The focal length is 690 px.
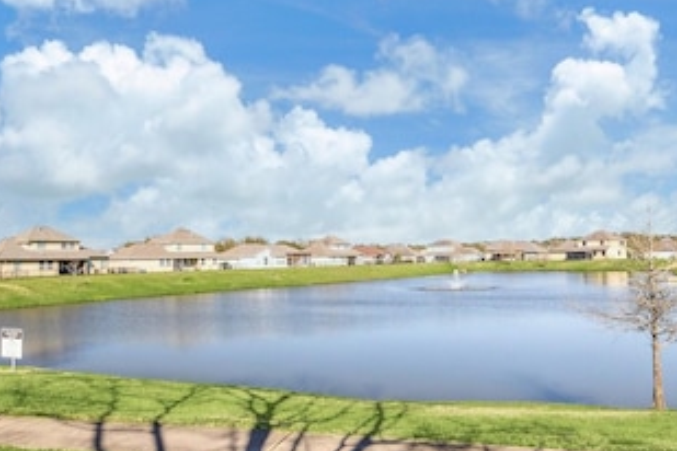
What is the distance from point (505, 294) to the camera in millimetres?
74474

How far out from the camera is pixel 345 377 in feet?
83.7

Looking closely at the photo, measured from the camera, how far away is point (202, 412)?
11.8m

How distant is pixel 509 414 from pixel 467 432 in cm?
272

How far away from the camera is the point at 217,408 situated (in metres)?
12.4

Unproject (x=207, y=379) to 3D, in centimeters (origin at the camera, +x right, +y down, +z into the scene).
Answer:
(-479, 568, 2474)

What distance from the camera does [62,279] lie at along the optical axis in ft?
260

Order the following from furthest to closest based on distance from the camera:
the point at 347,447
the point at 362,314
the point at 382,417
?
1. the point at 362,314
2. the point at 382,417
3. the point at 347,447

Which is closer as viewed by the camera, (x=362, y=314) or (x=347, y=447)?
(x=347, y=447)

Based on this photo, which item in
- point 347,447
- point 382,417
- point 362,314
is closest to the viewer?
point 347,447

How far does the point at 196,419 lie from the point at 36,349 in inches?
1082

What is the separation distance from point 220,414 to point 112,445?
101 inches

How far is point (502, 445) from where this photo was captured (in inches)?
380

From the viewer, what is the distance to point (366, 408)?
12997mm

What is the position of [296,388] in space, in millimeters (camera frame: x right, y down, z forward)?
(-1446, 5716, 23557)

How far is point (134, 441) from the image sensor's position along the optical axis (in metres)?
9.56

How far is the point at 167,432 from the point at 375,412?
157 inches

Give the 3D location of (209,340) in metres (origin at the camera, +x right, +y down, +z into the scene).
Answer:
(-7.10, 6.40, 37.36)

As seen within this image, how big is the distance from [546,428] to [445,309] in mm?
44873

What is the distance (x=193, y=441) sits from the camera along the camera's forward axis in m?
9.66

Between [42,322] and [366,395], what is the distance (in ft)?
113
